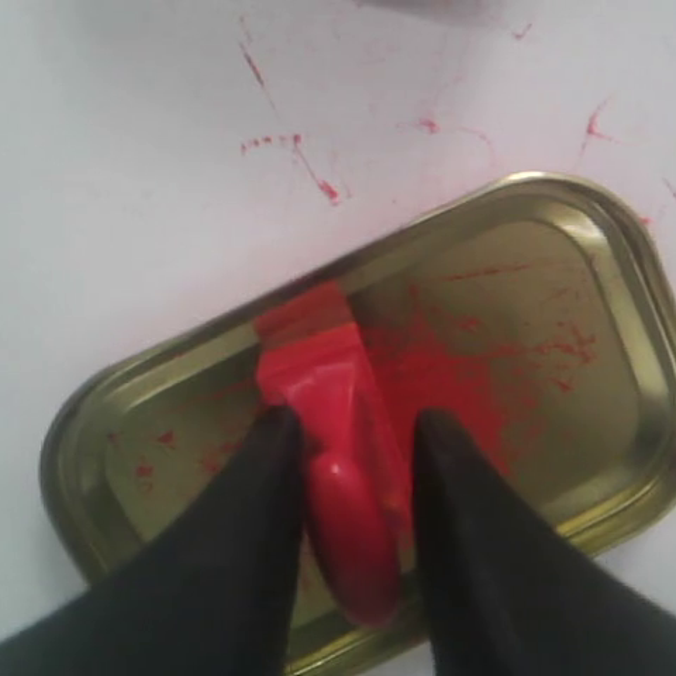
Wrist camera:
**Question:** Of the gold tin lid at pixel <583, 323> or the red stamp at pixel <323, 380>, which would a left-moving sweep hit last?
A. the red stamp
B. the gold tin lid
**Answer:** A.

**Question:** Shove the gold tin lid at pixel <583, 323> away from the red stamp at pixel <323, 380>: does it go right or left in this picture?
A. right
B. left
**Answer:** A.

